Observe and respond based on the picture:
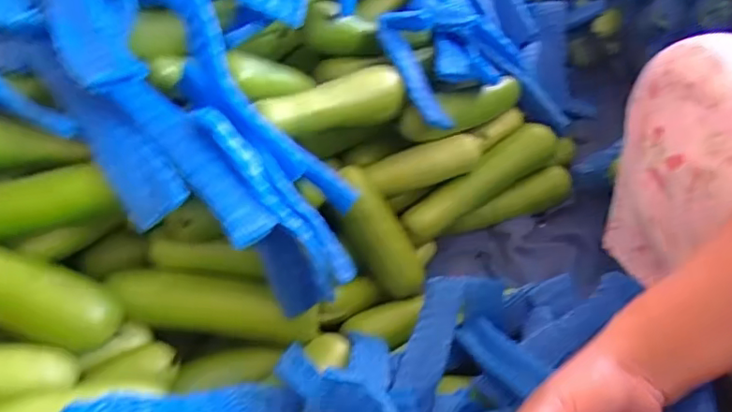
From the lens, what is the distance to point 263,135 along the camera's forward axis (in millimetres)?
620

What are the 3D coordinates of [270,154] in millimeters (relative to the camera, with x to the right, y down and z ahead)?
(-98, -52, 621)

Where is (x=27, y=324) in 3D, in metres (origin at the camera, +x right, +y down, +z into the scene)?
(-0.319, 0.113, 0.568)

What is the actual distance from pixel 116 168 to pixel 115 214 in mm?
52

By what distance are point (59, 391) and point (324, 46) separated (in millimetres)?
511

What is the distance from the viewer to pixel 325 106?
0.709 meters

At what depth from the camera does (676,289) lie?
0.341 meters

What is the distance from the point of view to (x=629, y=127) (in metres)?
0.519

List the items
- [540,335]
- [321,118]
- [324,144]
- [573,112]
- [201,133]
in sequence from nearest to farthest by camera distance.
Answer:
[201,133] < [540,335] < [321,118] < [324,144] < [573,112]

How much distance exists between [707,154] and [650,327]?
192 millimetres

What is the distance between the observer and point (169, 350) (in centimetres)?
60.4

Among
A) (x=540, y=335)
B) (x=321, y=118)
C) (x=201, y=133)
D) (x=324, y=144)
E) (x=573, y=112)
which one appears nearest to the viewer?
(x=201, y=133)

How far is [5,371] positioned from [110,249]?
15.7 cm

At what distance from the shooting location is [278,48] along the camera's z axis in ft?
2.680

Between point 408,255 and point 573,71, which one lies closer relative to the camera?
point 408,255

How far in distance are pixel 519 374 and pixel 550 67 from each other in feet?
2.143

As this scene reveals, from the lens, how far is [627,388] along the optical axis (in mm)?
322

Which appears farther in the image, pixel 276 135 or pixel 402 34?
pixel 402 34

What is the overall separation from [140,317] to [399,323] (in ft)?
0.983

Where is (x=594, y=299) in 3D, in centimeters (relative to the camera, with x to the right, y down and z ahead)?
(27.4, 11.1, 67.5)

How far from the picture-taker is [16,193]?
57.5 cm

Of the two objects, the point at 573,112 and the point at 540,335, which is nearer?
the point at 540,335

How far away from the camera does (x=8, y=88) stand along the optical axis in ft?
1.934
